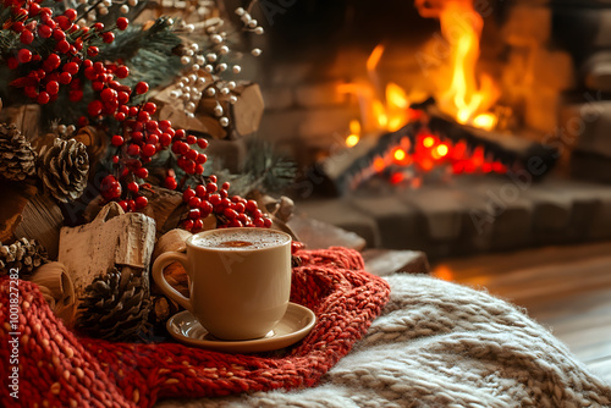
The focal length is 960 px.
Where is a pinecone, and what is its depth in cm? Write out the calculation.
Position in the image: (115, 306)
Endpoints: (88, 335), (142, 270)
Span in pixels = sqrt((142 - 88)**2 + (335 - 270)**2) = 85 px
Actual span ~ 7.2 cm
Depth = focal length * actual span / span in pixels = 960 * 7.2 / 85 = 81.3 cm
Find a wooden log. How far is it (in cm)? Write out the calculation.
Position in the image: (106, 246)
Endpoints: (62, 263), (154, 225)
Span in pixels = sqrt((154 - 62)**2 + (263 - 225)**2) = 100 px
Actual span ~ 9.0 cm
Depth = focal length * actual span / span in pixels = 960 * 9.0 / 100 = 86.4 cm
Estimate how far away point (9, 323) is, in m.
0.76
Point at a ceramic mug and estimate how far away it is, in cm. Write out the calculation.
Position in the image: (234, 280)
Endpoints: (153, 275), (290, 284)
Span in pixels = sqrt((290 - 153)**2 + (284 - 275)**2) = 137 px
Actual span ~ 12.0 cm
Depth = focal length * actual span / span in pixels = 960 * 12.0 / 137 = 84.1 cm
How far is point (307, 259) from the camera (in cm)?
102.0
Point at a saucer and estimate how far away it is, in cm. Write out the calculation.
Position in the image: (267, 343)
Endpoints: (171, 335), (313, 326)
Span in pixels = sqrt((313 - 171)**2 + (335 - 326)**2) = 142 px
Actual span ~ 13.0 cm
Depth = focal length * actual span / span in pixels = 960 * 13.0 / 142 = 87.9 cm
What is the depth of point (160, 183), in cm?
104.2
